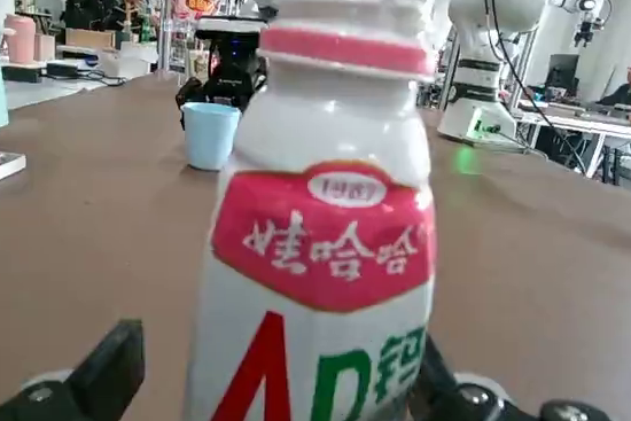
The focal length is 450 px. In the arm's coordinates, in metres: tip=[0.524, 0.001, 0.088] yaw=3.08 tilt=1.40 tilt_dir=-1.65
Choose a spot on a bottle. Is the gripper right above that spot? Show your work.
Bottle: at (318, 269)
Spot straight below the gripper: below the image
Error right in the image ≈ 0.006 m
Error up in the image ≈ -0.054 m, after correcting for the viewing angle (in raw pixels, the point is above the landing spot)
Image right, in the arm's axes = (cos(yaw), sin(yaw)) = (cos(3.08), sin(3.08)) = (-0.998, 0.062)
Image up, in the arm's axes = (-sin(yaw), cos(yaw)) = (-0.062, -0.998)
Move = error right * image right + error up * image up = 0.006 * (-0.998, 0.062) + (-0.054) * (-0.062, -0.998) = (-0.003, 0.054) m
New position = tip + move = (0.524, 0.001) + (-0.003, 0.054) = (0.521, 0.055) m
Length of the move = sqrt((-0.003)^2 + 0.054^2) = 0.054 m
Lined up (within 0.02 m)? 0.054 >= 0.02, so no
